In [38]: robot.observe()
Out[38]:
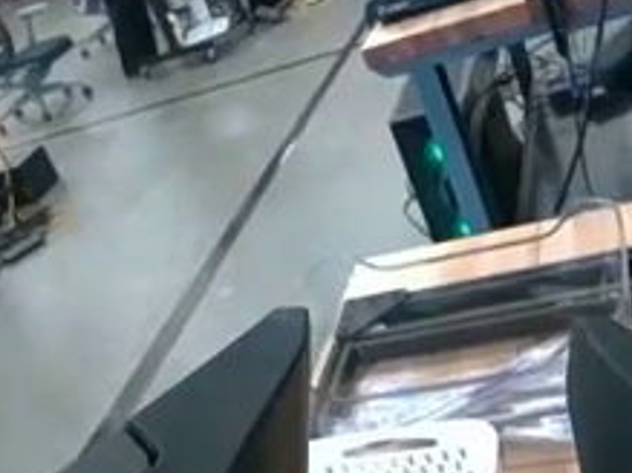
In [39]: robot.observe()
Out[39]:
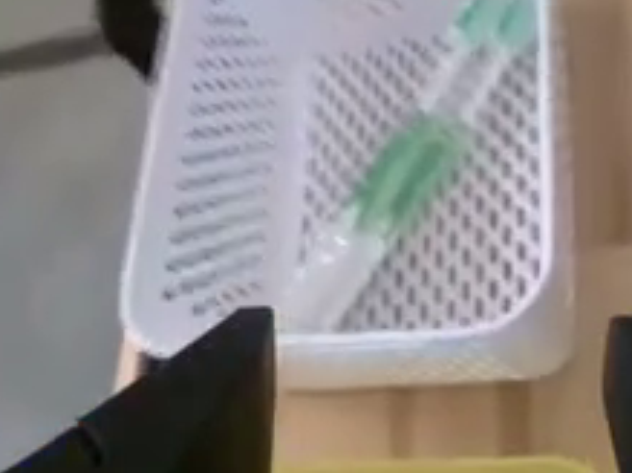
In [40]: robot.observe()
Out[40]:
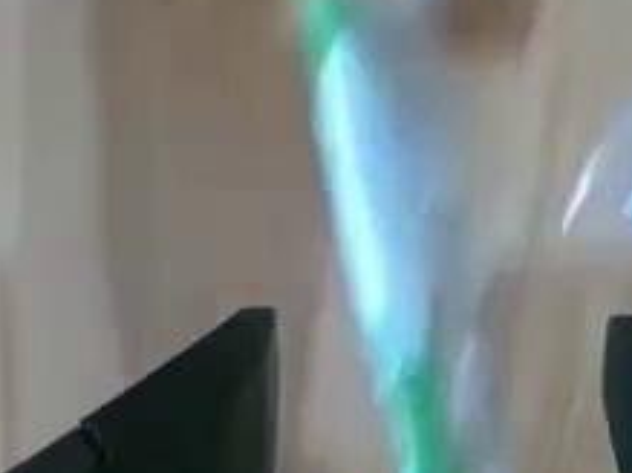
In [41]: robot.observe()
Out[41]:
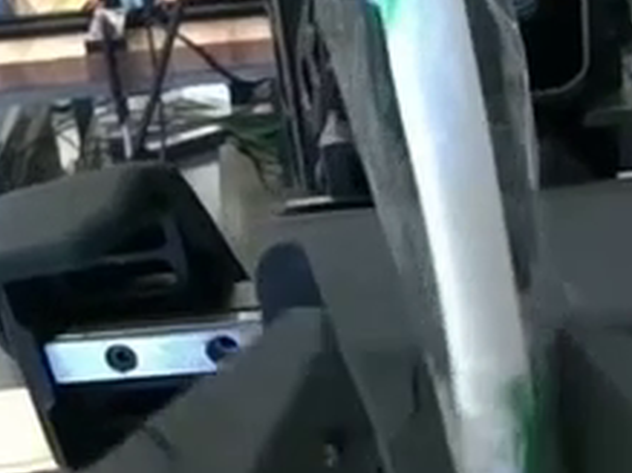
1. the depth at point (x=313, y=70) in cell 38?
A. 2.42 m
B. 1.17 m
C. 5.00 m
C
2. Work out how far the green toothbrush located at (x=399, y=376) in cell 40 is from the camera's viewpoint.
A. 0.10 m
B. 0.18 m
B
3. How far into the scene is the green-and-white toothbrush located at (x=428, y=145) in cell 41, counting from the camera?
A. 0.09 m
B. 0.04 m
A
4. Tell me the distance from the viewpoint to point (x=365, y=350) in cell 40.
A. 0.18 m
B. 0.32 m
A
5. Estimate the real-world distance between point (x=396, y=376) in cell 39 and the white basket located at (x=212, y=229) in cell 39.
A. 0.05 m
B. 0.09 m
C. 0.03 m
B
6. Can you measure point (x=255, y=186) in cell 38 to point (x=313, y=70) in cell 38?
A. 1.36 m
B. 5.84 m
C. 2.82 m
A
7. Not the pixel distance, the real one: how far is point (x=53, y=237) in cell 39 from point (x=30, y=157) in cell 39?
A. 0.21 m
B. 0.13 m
A
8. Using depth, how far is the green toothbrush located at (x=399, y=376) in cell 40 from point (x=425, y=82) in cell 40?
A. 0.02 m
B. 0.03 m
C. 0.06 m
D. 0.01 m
C
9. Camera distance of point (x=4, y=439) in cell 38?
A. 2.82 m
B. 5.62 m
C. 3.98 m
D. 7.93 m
A
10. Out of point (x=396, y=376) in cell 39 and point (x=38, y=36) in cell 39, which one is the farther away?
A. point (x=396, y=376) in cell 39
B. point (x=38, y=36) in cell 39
B
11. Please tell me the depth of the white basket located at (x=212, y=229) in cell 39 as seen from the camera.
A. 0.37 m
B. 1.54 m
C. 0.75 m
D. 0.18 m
A
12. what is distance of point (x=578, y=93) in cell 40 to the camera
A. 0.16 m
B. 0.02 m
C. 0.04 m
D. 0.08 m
A
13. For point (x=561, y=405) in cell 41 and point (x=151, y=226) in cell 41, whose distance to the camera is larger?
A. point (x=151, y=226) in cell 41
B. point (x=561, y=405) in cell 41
A
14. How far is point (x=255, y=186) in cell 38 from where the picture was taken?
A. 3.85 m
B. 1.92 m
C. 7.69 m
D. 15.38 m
A
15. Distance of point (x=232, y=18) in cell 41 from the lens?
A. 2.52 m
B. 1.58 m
B
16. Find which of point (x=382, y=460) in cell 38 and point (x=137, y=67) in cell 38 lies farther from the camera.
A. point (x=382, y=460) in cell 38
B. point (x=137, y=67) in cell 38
B
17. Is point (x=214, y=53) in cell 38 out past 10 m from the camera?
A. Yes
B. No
B
